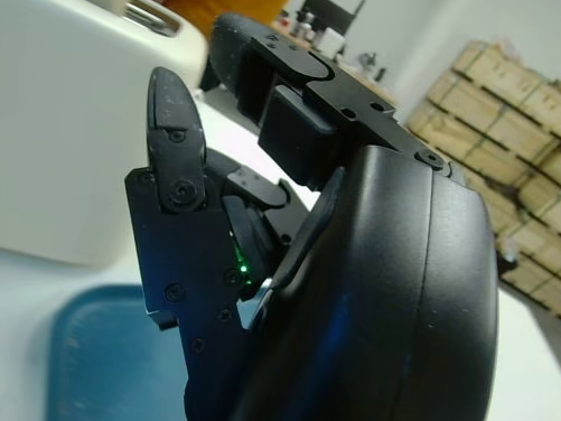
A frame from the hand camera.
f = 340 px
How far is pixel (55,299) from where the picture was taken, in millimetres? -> Measured from the camera, pixel (55,299) is 209 mm away.
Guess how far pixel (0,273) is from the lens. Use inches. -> Relative to the camera, pixel (0,273) sits at a depth of 8.0 in.
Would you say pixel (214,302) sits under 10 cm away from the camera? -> Yes.
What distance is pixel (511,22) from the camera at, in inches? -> The camera sees pixel (511,22) at a depth of 120.9 in.
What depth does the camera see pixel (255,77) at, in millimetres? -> In this image, the depth of pixel (255,77) is roughly 105 mm.
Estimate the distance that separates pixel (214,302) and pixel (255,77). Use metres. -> Going straight from pixel (214,302) to pixel (255,77) covers 0.070 m.
